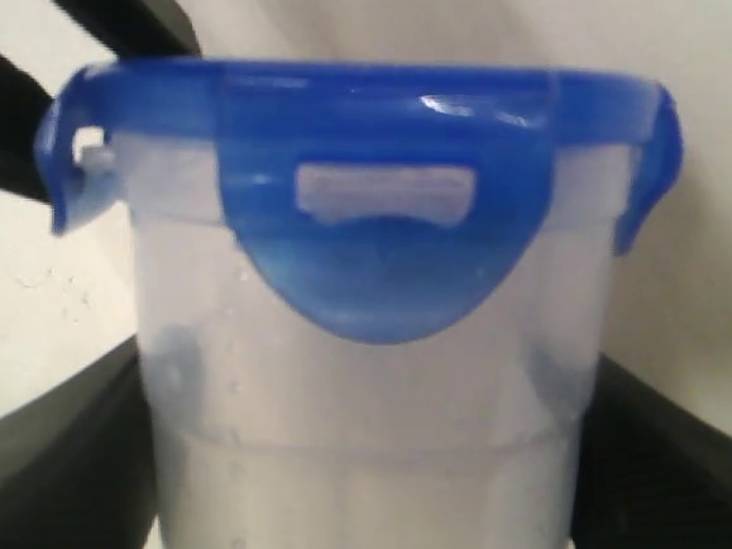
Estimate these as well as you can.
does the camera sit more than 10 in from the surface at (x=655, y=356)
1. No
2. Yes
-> 1. No
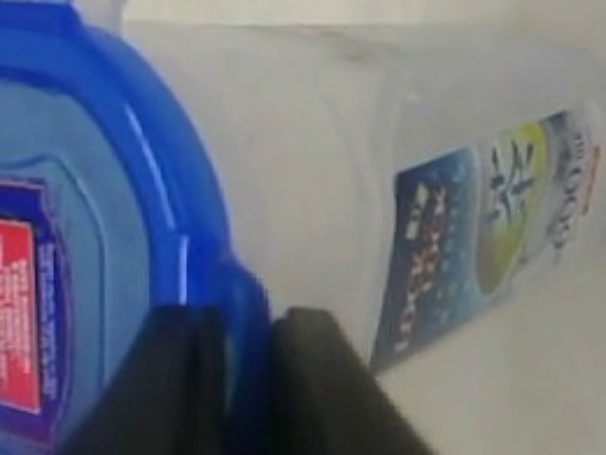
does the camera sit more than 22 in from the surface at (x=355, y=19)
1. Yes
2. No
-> 2. No
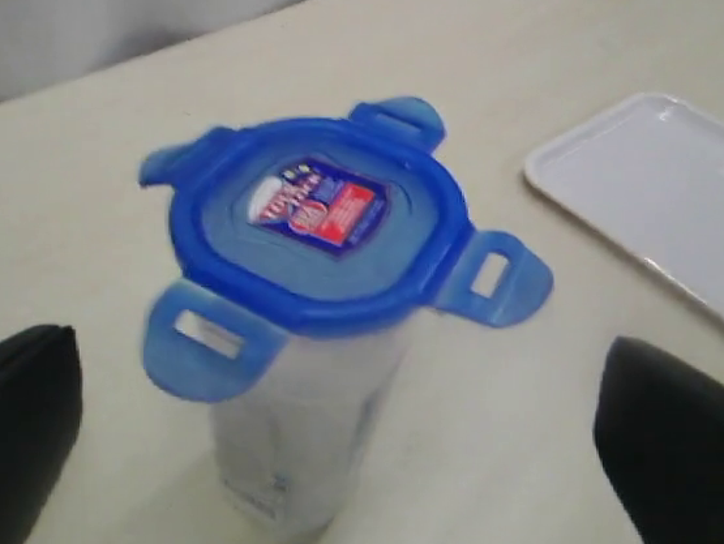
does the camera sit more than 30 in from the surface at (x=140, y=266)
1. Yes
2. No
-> 2. No
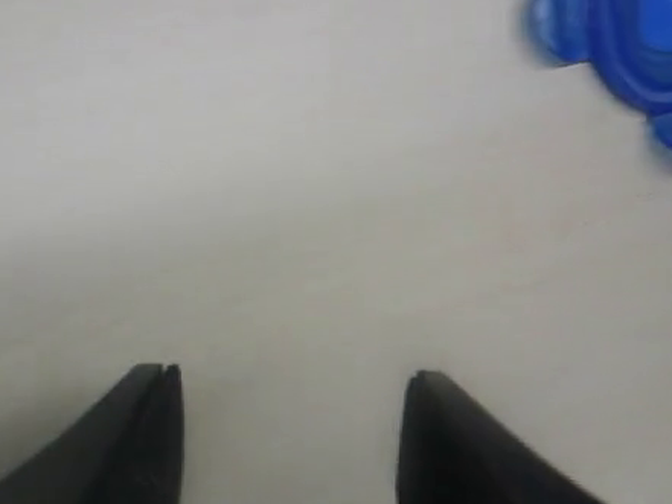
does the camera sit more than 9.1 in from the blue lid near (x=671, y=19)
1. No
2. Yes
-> 2. Yes
